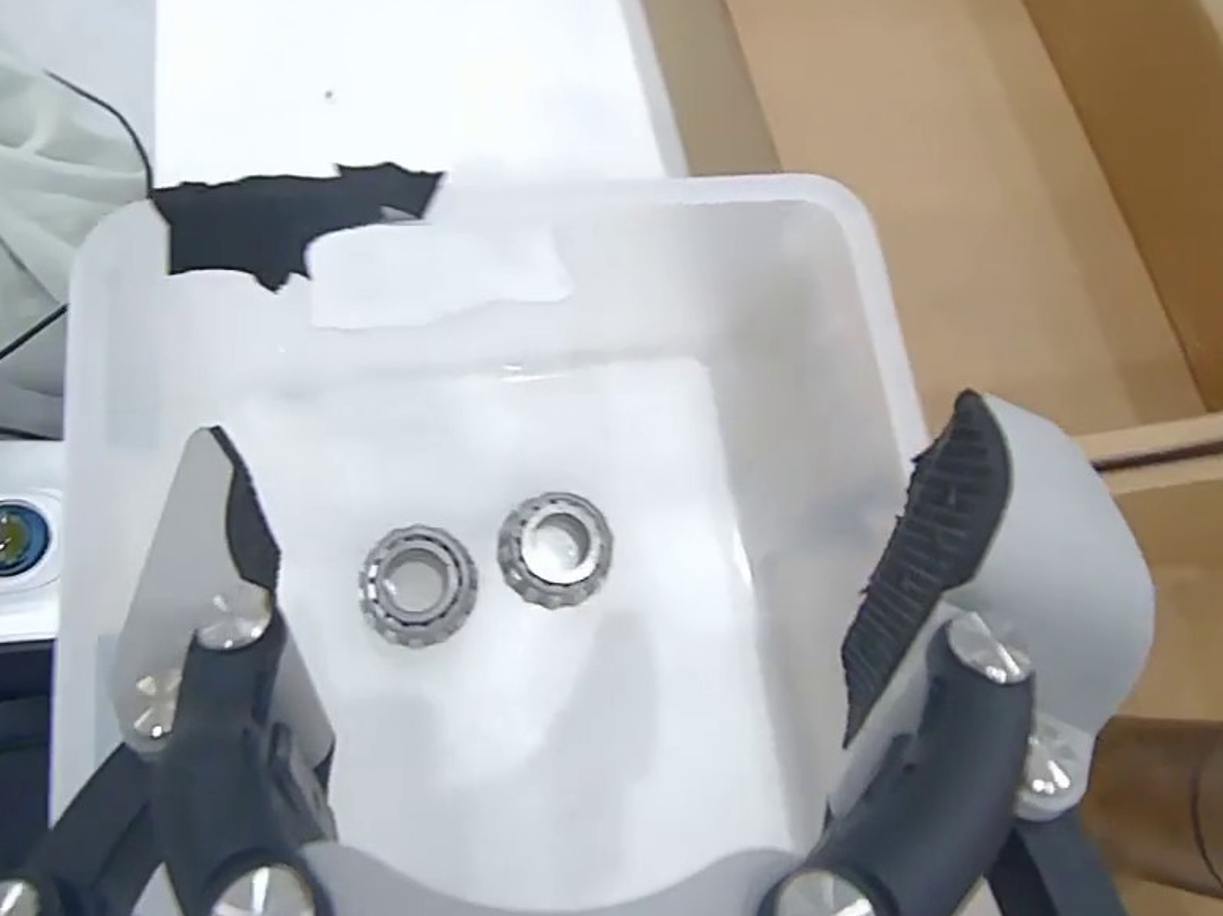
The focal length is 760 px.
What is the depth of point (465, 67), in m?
0.320
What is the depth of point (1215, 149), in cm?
28.9
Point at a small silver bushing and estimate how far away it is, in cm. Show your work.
Position in the image: (558, 536)
Endpoints: (554, 493), (554, 607)
Apparent size = 607 - 493 = 114 px
Actual size ~ 3.7 cm
Depth = focal length * actual size / apparent size = 760 * 3.7 / 114 = 24.7 cm
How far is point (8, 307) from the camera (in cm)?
50.5
